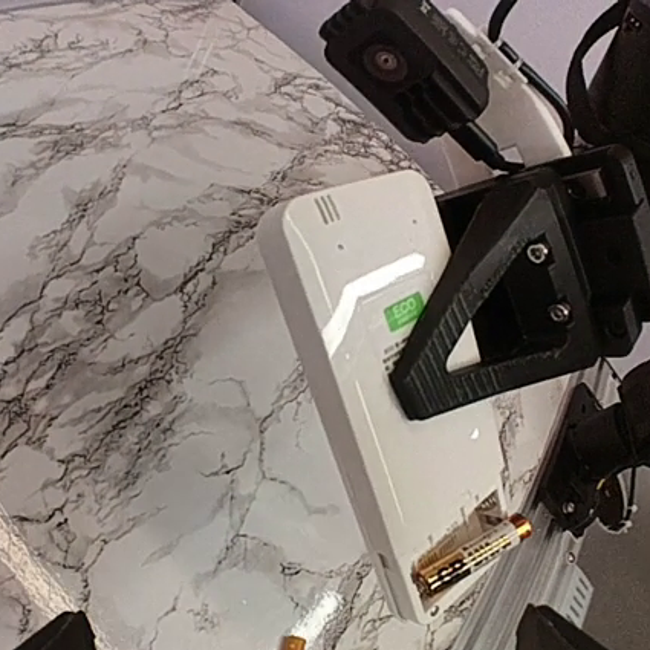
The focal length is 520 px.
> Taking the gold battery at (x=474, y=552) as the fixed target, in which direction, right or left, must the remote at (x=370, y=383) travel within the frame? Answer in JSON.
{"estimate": "right"}
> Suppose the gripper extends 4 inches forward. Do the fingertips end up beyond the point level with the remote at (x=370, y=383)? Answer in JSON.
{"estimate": true}
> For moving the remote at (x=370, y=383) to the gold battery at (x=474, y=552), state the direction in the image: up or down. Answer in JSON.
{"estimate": "down"}
